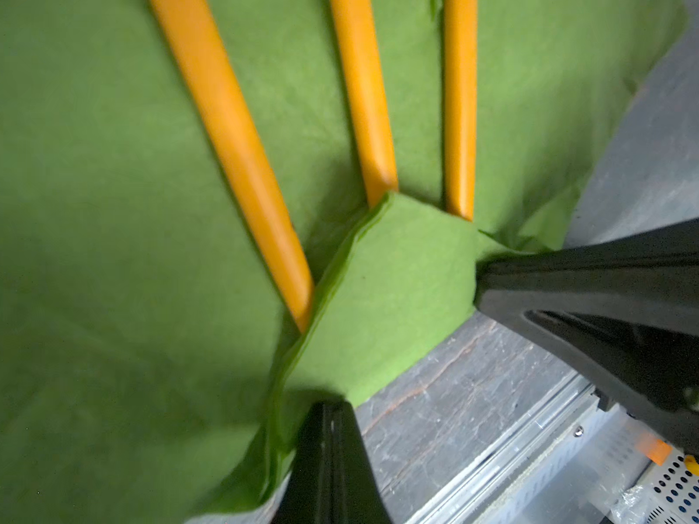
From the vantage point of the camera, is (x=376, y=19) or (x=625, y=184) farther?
(x=625, y=184)

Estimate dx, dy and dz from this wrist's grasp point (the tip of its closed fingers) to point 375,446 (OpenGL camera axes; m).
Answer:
(0.018, -0.022, -0.027)

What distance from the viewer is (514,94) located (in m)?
0.090

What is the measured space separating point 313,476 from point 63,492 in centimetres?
5.7

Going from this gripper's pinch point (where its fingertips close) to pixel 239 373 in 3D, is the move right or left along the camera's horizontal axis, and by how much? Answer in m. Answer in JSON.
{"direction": "left", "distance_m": 0.021}

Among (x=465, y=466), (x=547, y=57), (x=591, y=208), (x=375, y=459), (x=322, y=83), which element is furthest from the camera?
(x=465, y=466)

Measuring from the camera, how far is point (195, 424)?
0.074 m

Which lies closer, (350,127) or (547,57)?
(350,127)

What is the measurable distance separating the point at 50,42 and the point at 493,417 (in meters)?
0.214

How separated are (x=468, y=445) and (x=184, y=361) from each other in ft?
0.533

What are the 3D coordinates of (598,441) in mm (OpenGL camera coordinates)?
(249, -169, -320)

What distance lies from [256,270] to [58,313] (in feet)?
0.122

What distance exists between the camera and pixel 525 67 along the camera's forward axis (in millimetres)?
88

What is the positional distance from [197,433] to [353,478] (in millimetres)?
42

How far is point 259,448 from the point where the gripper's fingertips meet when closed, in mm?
21

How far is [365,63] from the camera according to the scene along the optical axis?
5.9cm

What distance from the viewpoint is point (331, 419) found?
0.276ft

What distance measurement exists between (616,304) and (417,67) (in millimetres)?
83

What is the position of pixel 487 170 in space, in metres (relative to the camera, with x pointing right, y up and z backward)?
(0.044, 0.027, -0.097)

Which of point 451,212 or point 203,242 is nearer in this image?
point 203,242

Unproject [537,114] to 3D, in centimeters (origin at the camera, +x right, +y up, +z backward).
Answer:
(6.0, 4.5, -9.8)

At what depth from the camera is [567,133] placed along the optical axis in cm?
11.0

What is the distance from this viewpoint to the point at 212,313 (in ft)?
0.218

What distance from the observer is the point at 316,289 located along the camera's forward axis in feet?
0.250

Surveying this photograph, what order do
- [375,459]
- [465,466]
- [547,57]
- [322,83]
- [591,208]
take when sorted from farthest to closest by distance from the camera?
[465,466]
[591,208]
[375,459]
[547,57]
[322,83]

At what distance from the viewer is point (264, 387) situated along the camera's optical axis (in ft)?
0.264

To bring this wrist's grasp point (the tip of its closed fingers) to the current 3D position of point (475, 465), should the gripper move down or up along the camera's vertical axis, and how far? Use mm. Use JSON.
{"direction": "down", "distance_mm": 64}
